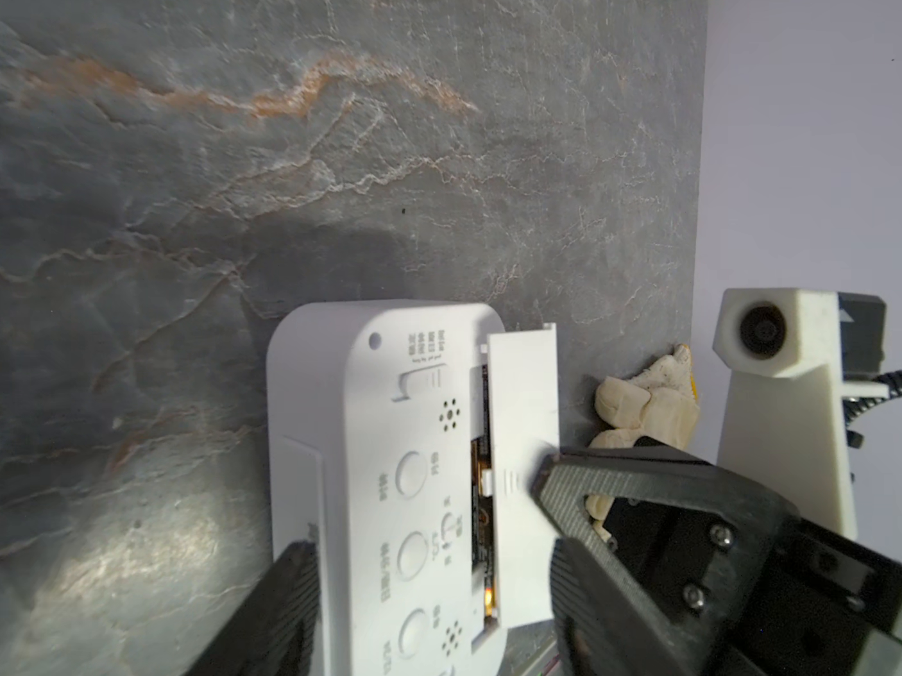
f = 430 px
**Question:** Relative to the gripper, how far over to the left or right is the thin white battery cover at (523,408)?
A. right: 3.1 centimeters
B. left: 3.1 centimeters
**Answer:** A

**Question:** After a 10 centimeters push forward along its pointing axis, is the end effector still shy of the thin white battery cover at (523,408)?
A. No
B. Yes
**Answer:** A

